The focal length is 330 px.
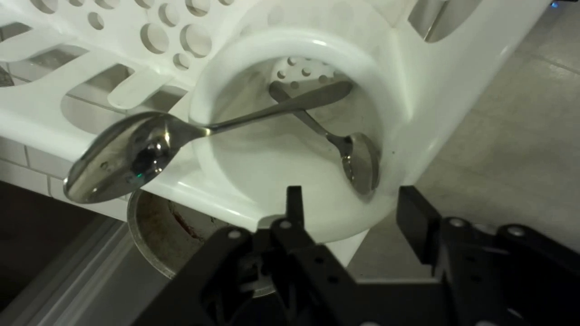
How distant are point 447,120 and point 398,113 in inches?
0.89

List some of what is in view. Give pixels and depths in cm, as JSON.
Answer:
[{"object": "overhanging silver spoon", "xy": [159, 142], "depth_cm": 16.9}, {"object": "white utensil cup", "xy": [301, 42], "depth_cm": 15.3}, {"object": "floor", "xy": [502, 172], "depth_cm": 132.2}]

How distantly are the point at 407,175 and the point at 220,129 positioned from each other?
105mm

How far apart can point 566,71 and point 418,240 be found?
1314 mm

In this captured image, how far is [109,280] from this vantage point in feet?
4.327

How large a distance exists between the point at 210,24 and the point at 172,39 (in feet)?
0.111

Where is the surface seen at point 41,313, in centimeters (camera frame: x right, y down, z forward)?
(-87.1, 51.2, 115.2)

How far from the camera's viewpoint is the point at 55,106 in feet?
0.658

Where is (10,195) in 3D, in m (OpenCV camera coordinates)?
(-1.544, 0.166, 1.821)

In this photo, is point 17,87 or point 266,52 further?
point 17,87

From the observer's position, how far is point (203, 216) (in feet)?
1.167

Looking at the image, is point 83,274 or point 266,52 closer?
point 266,52

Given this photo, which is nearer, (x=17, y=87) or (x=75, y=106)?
(x=17, y=87)

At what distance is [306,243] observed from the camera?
0.368ft

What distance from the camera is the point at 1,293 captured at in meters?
2.368

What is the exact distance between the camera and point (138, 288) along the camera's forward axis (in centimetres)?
136.7

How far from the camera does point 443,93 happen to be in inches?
5.90

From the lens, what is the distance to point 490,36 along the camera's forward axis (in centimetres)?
13.5
